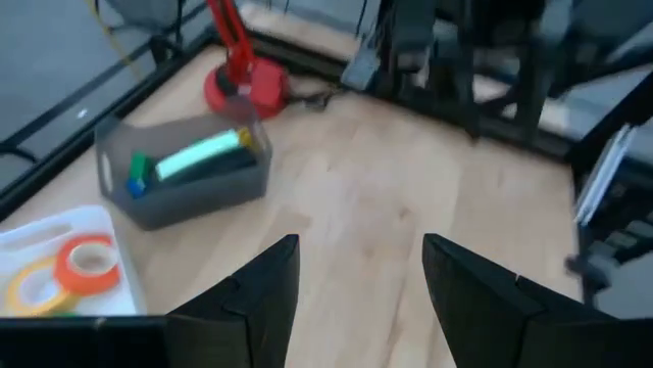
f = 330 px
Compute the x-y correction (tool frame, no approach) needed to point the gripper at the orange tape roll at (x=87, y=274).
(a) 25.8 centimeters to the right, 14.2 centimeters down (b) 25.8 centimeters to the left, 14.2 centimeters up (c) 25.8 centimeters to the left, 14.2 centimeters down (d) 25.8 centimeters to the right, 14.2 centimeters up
c
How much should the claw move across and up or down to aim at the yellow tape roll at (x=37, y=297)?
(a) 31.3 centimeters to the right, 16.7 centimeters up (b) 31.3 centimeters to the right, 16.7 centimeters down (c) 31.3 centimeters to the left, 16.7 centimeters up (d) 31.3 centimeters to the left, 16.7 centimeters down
d
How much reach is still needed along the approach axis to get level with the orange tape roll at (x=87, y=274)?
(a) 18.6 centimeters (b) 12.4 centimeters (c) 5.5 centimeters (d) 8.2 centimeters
a
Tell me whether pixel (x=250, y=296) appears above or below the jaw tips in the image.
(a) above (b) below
b
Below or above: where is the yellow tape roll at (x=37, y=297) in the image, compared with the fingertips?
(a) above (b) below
b
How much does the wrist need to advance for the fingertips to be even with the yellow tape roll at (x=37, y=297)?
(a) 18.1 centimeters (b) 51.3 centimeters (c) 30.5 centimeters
a
